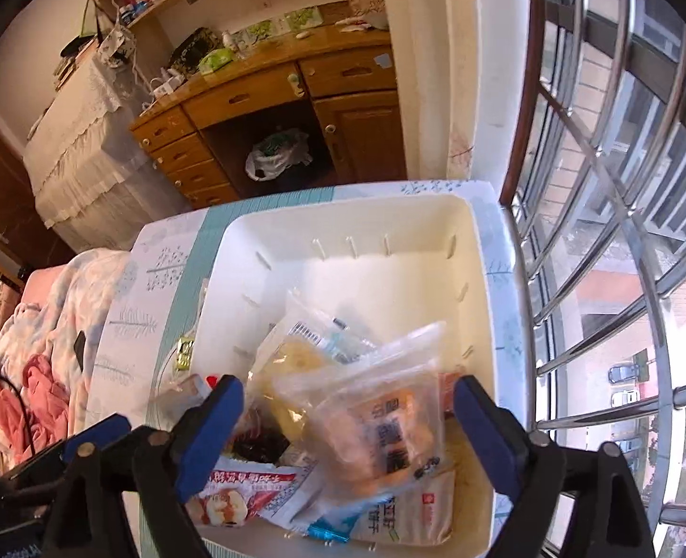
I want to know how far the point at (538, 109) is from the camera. 17.3 in
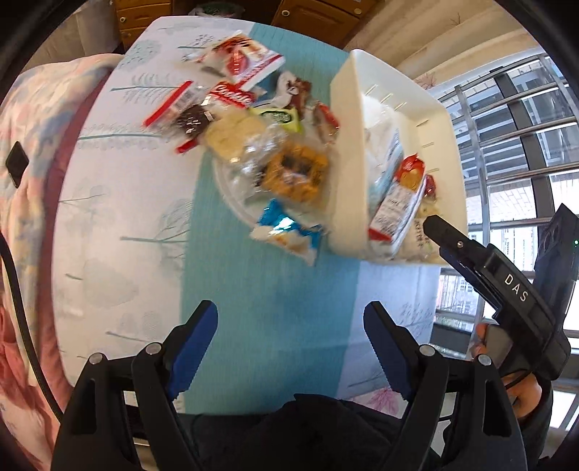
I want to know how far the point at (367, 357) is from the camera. 12.6 in
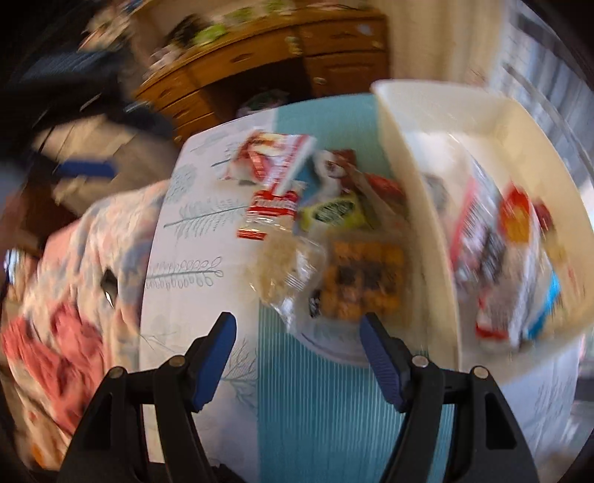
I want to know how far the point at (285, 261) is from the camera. 7.6 in
